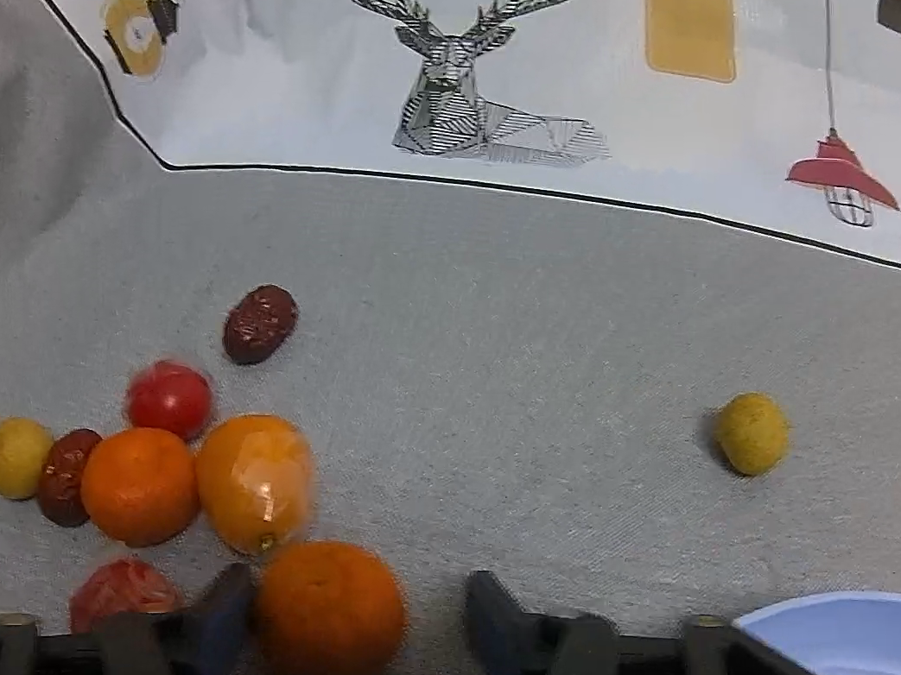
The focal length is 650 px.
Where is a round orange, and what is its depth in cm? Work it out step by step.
Position in the image: (254, 465)
Edges: (198, 491), (315, 476)
Size in the image = √((315 - 198)² + (491 - 476)²) = 118 px
True size ≈ 3.4 cm
Distance from the camera = focal length · true size / size in the image = 650 · 3.4 / 118 = 18.7 cm
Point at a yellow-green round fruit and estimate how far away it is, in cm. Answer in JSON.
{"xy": [753, 426], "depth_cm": 18.5}
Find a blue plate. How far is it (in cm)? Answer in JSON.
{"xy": [873, 657], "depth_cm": 12.6}
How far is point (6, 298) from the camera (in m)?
0.28
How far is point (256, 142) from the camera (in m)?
0.37
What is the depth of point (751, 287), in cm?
25.2
